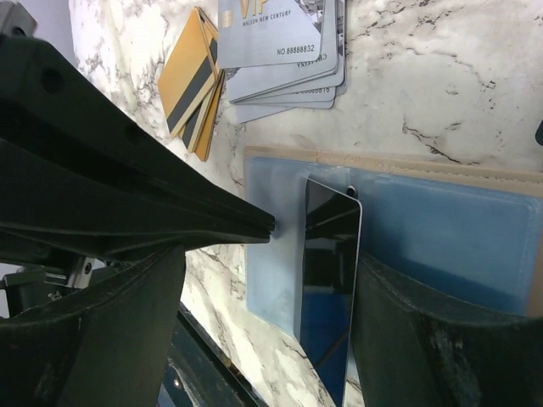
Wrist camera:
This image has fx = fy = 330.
estimated depth of the spot at pixel 222,393: 29.0 centimetres
point-to-point distance the spot at pixel 485,98–the spot at pixel 142,168: 11.9 centimetres
range the spot at pixel 494,83 to the spot at pixel 304,359: 16.3 centimetres
range to the spot at pixel 467,269: 10.4 centimetres
true distance the spot at pixel 467,269 to the spot at pixel 149,140: 12.2 centimetres
less depth (the spot at pixel 149,140 vs the spot at pixel 485,98): the spot at pixel 485,98
closest between the spot at pixel 304,359 and the spot at pixel 142,168: the spot at pixel 142,168
